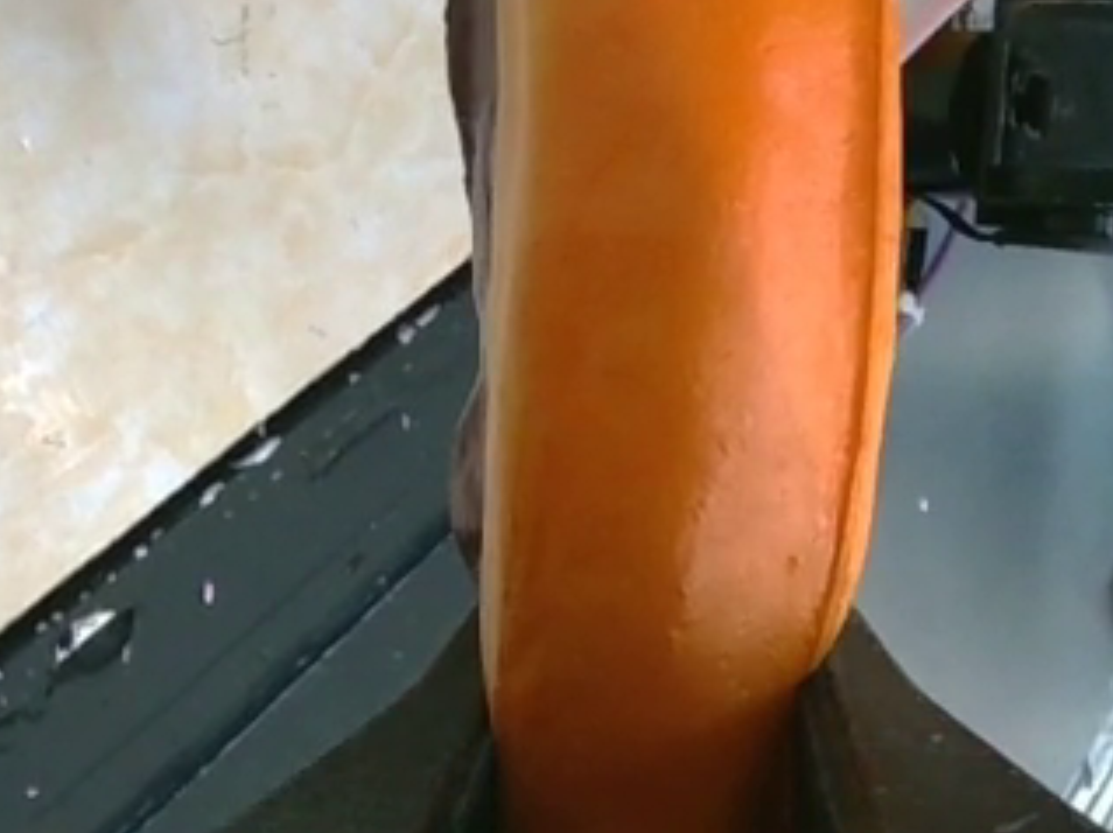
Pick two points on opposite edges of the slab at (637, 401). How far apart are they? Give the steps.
Actual span ≈ 2.8 cm
Endpoints: (493, 399), (888, 405)
Span in the image = sqrt((888 - 493)^2 + (405 - 399)^2) = 395 px
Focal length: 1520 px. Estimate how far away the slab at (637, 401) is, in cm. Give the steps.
Distance = focal length * actual span / span in the image = 1520 * 2.8 / 395 = 10.8 cm
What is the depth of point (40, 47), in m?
0.344
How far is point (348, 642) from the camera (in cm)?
43.3
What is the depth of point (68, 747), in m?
0.373
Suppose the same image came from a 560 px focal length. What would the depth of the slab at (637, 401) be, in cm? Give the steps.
Distance = focal length * actual span / span in the image = 560 * 2.8 / 395 = 4.0 cm
